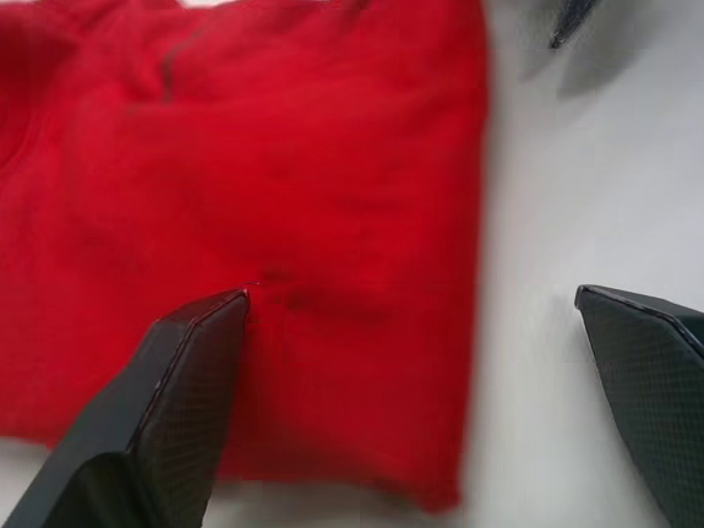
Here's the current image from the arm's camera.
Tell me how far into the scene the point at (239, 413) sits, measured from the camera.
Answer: Depth: 9.1 cm.
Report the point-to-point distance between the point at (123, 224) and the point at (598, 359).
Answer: Estimated: 11.3 cm.
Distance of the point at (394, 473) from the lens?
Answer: Approximately 8.0 cm.
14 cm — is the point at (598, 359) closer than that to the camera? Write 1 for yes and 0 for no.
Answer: 1
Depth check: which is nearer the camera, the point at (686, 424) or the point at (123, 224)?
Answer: The point at (686, 424) is nearer the lens.
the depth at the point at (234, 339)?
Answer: I'd estimate 8.6 cm.
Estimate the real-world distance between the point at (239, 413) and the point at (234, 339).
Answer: Approximately 1.5 cm.
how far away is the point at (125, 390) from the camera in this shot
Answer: Roughly 6.3 cm from the viewpoint.
